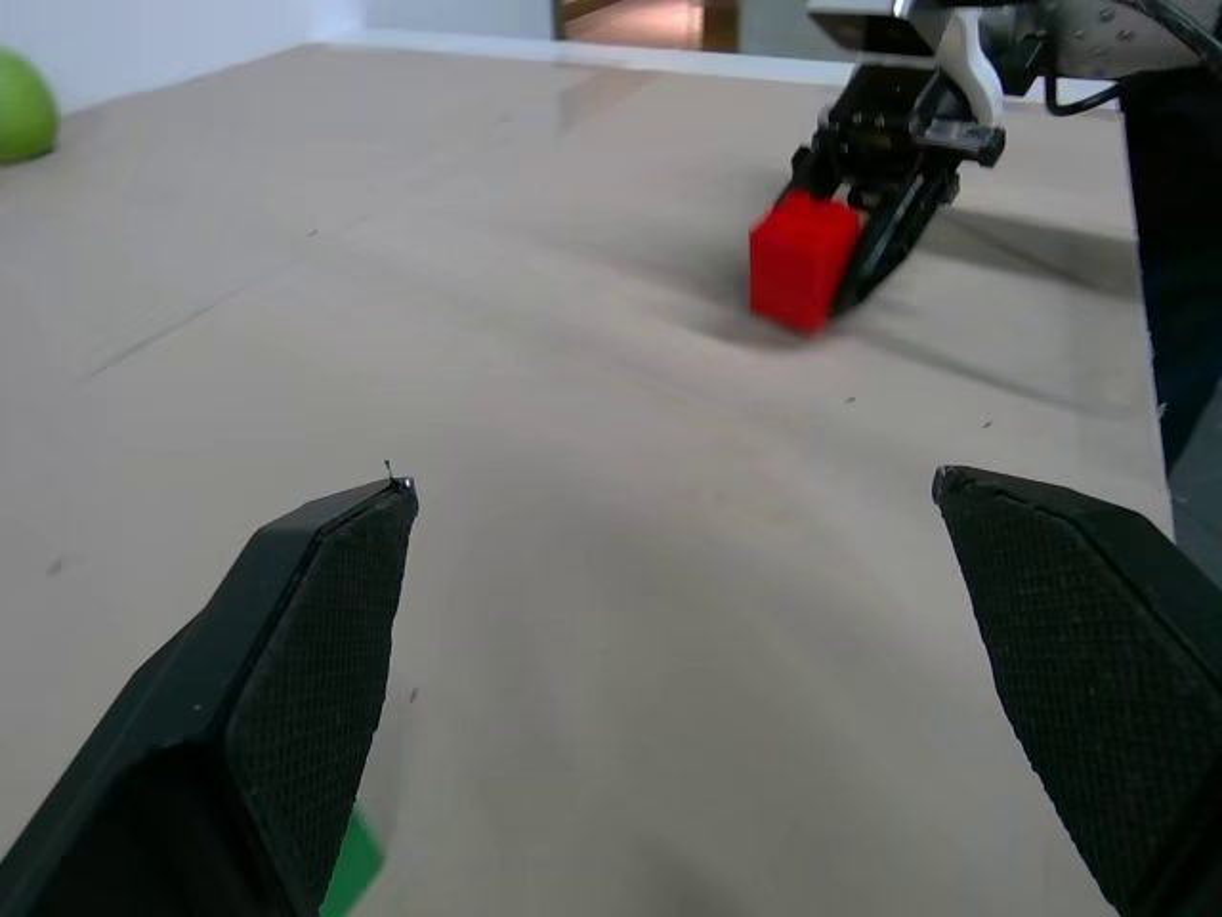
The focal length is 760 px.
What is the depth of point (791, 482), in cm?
24.4
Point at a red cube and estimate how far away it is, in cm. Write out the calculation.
Location: (800, 256)
Opposite edges: (773, 321), (817, 199)
Size in the image = sqrt((817 - 773)**2 + (321 - 199)**2) = 130 px
Actual size ~ 5.2 cm
Distance from the camera = focal length * actual size / size in the image = 760 * 5.2 / 130 = 30.4 cm
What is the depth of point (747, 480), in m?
0.246
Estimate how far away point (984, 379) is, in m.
0.288
